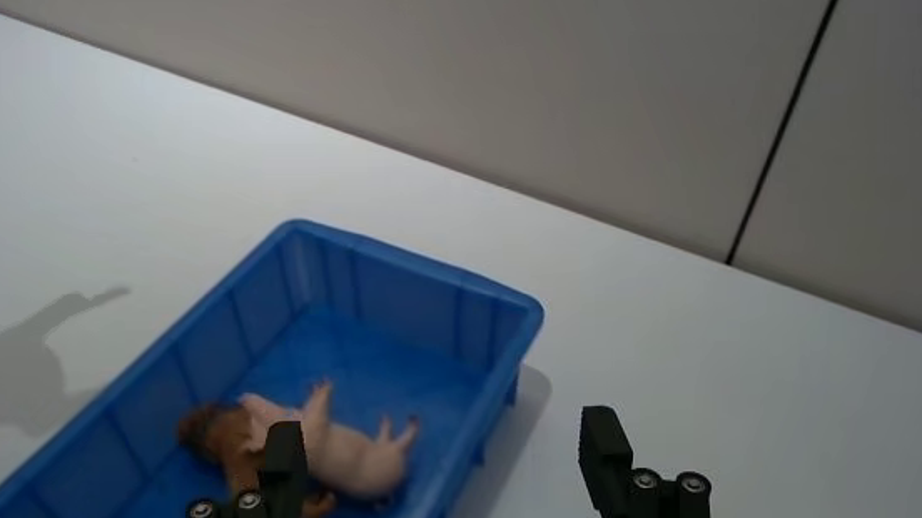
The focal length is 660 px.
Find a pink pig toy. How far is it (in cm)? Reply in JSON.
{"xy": [361, 467], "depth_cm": 33.2}
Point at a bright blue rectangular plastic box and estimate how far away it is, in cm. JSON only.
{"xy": [413, 335], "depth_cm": 42.8}
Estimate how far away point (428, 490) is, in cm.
29.0
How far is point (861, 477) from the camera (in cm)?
36.5
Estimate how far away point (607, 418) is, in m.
0.170
